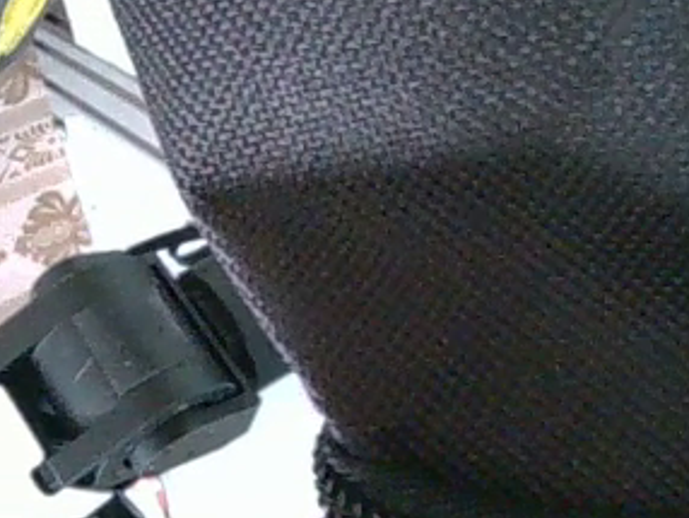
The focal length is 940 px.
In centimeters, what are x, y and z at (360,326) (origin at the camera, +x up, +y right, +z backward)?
(-0.5, 0.1, -7.1)

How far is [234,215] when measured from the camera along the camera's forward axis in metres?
0.07

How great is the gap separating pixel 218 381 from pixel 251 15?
30.0 cm

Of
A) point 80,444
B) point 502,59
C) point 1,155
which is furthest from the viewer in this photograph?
point 1,155

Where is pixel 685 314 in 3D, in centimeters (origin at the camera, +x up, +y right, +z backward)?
(-0.4, 2.3, -6.4)

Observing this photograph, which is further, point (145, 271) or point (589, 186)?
point (145, 271)

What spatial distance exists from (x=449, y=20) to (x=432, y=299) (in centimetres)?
2.0

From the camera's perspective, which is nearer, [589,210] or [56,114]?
[589,210]

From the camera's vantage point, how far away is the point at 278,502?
653 mm

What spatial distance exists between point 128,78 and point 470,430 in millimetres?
493

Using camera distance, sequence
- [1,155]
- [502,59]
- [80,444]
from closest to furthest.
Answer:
[502,59] → [80,444] → [1,155]

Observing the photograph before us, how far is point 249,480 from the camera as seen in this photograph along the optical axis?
68.7 cm

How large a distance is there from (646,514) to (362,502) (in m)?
0.02

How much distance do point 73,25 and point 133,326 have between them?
27.5cm

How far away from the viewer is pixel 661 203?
0.206 ft

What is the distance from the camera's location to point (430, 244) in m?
0.07

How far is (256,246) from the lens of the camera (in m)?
0.07

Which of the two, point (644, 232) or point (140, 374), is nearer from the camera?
point (644, 232)

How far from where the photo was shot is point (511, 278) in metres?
0.07

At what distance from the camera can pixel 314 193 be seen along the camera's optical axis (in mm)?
69

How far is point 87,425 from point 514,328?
0.30m

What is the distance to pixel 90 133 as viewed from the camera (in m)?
0.62

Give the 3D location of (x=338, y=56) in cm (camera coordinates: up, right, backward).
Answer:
(1.4, 0.0, -6.6)
